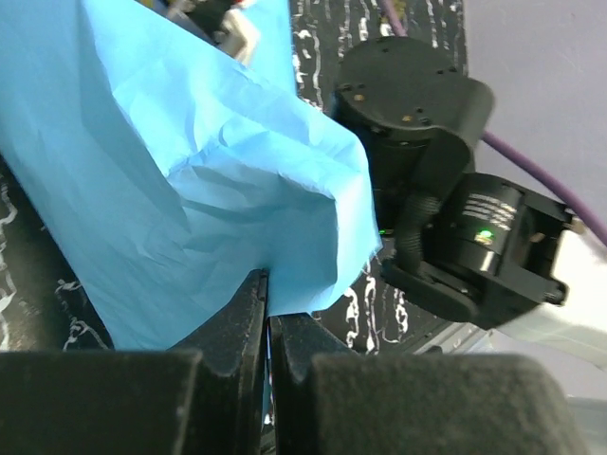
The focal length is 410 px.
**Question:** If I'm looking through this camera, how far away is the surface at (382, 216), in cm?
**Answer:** 23.2 cm.

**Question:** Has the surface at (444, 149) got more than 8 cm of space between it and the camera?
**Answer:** Yes.

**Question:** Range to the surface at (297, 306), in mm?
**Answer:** 109 mm.

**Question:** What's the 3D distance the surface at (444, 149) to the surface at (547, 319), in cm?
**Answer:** 11.0 cm.

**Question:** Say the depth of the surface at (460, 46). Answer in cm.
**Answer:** 69.3 cm.

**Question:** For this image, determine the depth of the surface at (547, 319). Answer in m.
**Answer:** 0.216 m.

